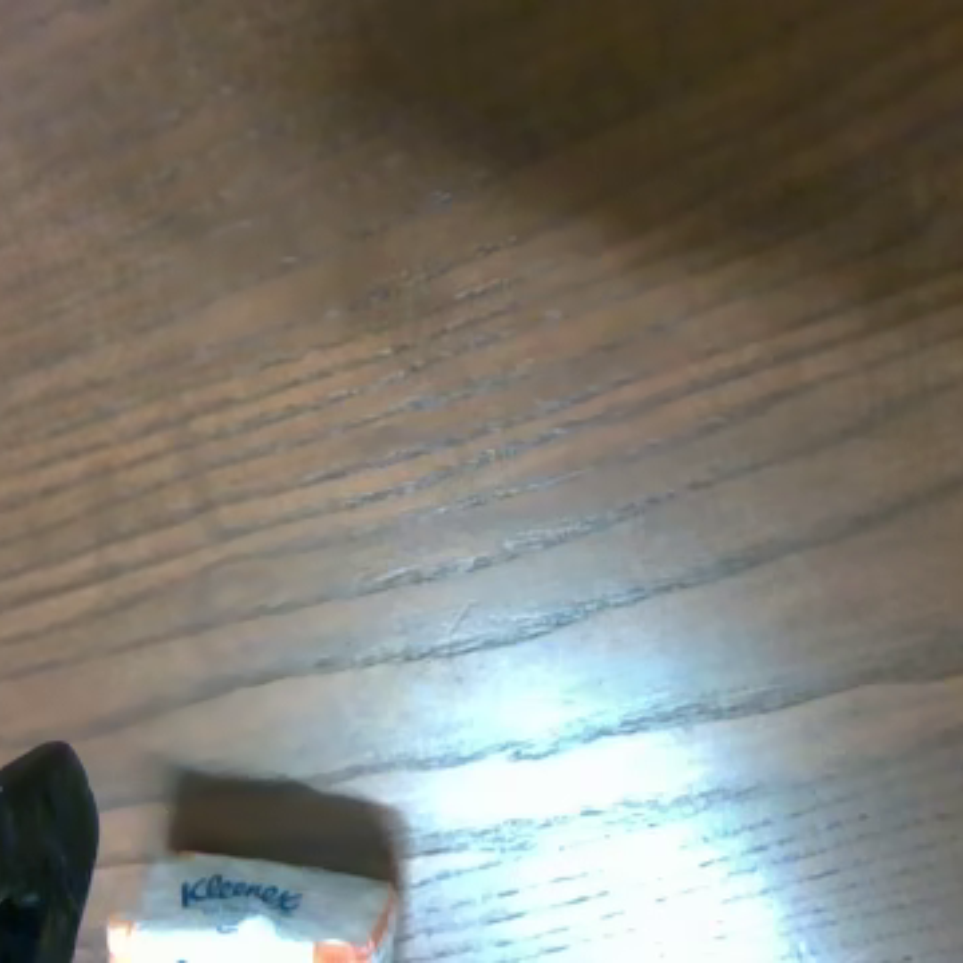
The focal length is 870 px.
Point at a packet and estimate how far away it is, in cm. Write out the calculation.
Pixel: (252, 910)
Edge pixels: (140, 908), (394, 908)
Span in pixels = 394 - 140 = 254 px
Physical span ≈ 5.4 cm
Distance from the camera = focal length · physical span / span in pixels = 870 · 5.4 / 254 = 18.5 cm
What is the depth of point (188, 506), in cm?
17.9
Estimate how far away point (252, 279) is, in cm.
16.8
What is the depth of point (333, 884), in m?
0.188
